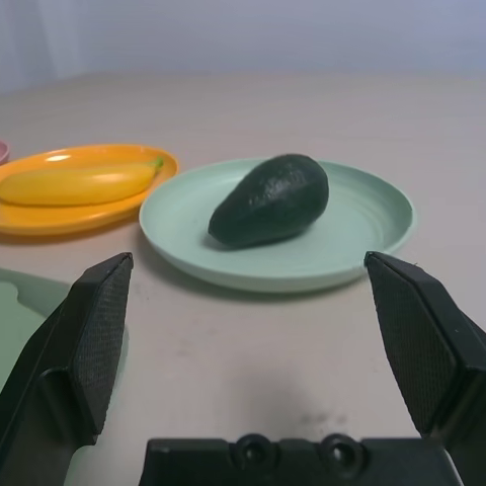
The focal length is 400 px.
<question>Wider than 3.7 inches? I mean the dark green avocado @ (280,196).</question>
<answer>no</answer>
